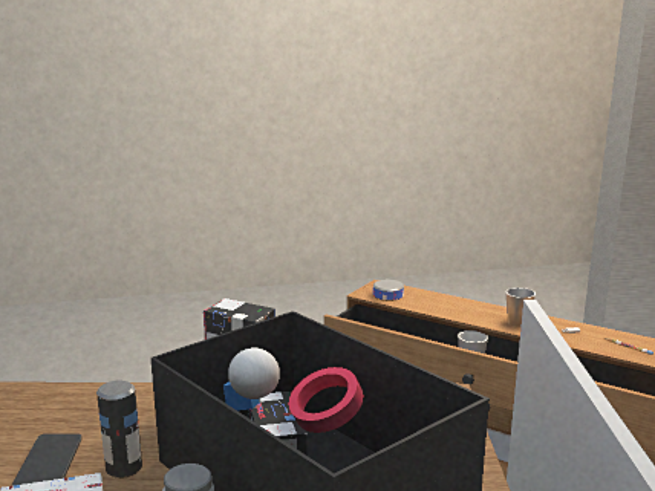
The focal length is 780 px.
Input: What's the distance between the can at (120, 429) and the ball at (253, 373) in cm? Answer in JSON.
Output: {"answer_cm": 20.7}
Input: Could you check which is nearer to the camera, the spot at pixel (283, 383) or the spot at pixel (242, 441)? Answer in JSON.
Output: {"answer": "spot at pixel (242, 441)"}
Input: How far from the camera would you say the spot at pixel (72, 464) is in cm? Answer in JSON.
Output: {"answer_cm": 111.7}
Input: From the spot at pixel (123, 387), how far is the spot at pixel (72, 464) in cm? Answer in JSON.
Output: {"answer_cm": 16.2}
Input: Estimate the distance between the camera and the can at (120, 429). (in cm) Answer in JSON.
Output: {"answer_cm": 105.7}
